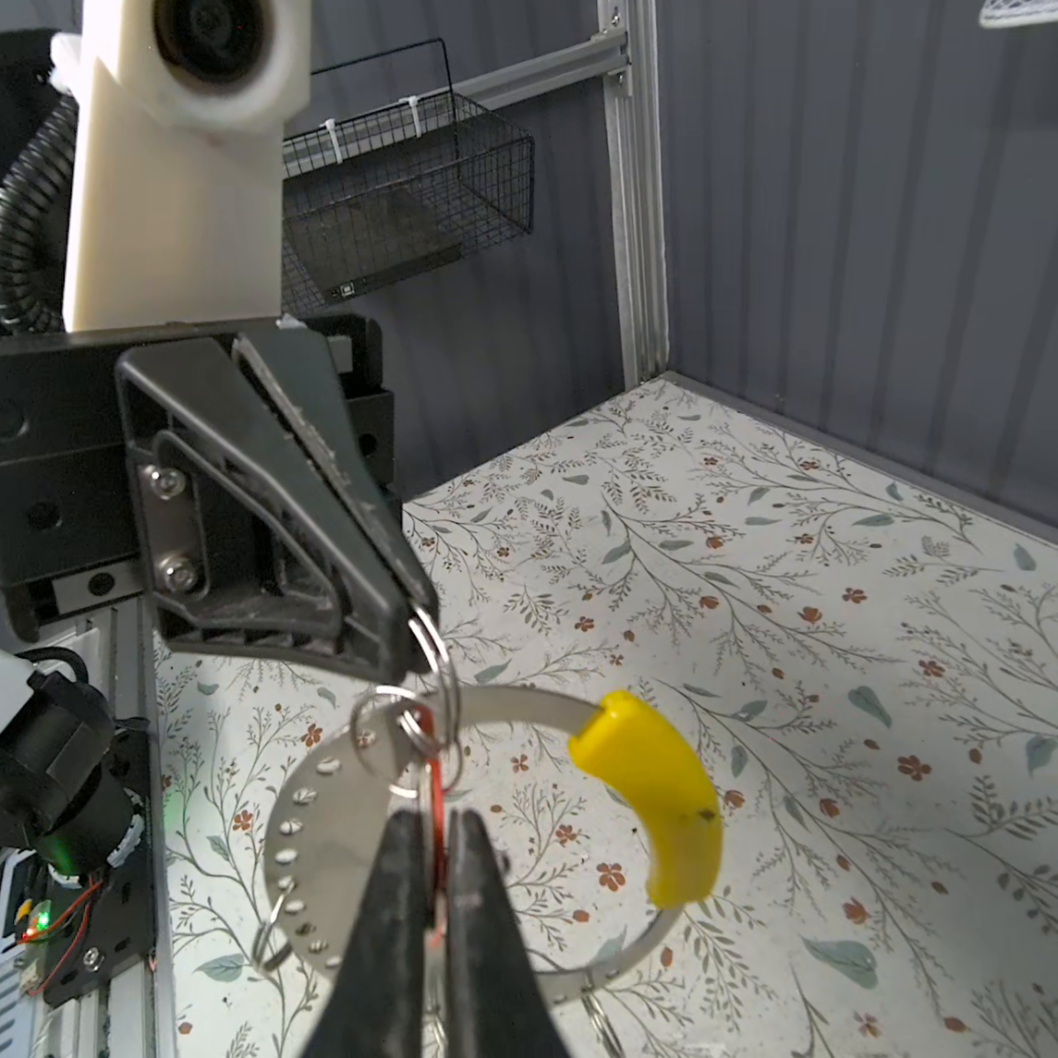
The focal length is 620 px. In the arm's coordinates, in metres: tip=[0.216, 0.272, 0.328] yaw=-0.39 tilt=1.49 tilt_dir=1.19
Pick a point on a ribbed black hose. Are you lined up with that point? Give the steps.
Ribbed black hose: at (30, 189)
Where the gripper would land if it went straight down: below the picture
Error right in the picture ≈ -0.076 m
Error up in the picture ≈ 0.106 m
Picture right, in the arm's axes = (cos(yaw), sin(yaw)) = (cos(-0.39), sin(-0.39)) = (0.925, -0.380)
Picture up, in the arm's axes = (-sin(yaw), cos(yaw)) = (0.380, 0.925)
Move = error right × picture right + error up × picture up = -0.076 × (0.925, -0.380) + 0.106 × (0.380, 0.925) = (-0.030, 0.127) m
New position = tip + move = (0.216, 0.272) + (-0.030, 0.127) = (0.186, 0.399) m
Distance to move = √((-0.030)² + 0.127²) = 0.130 m
Lined up (within 0.02 m)? 0.130 ≥ 0.02, so no
